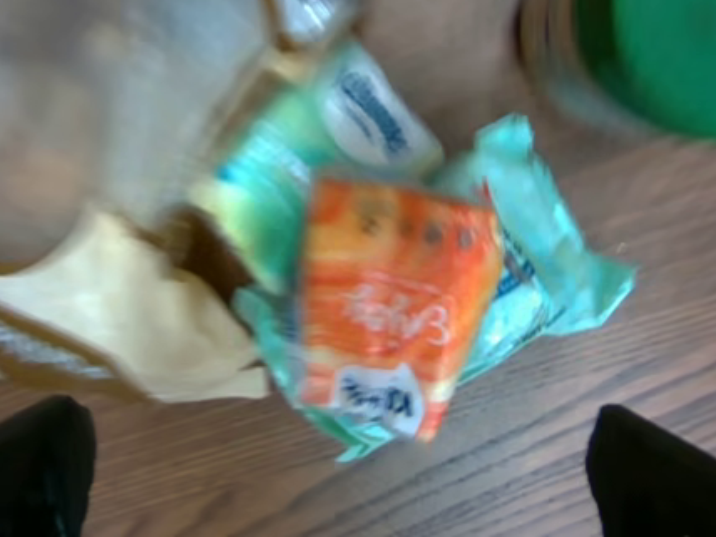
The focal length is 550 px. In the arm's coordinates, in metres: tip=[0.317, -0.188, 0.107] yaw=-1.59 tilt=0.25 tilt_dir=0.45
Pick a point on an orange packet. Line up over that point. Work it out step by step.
Orange packet: pixel (404, 245)
Going straight down, the gripper lands at: (357, 313)
Gap right in the picture ≈ 0.013 m
Gap up in the picture ≈ 0.020 m
Picture right, in the arm's axes = (cos(yaw), sin(yaw)) = (cos(-1.59), sin(-1.59)) = (-0.019, -1.000)
Picture up, in the arm's axes = (-sin(yaw), cos(yaw)) = (1.000, -0.019)
Move = gap right × picture right + gap up × picture up = 0.013 × (-0.019, -1.000) + 0.020 × (1.000, -0.019) = (0.020, -0.013) m
Goal = tip + move = (0.317, -0.188) + (0.020, -0.013) = (0.337, -0.201) m
Distance to move = √(0.020² + (-0.013)²) = 0.024 m
Lined up already (within 0.02 m)? 0.024 ≥ 0.02, so no
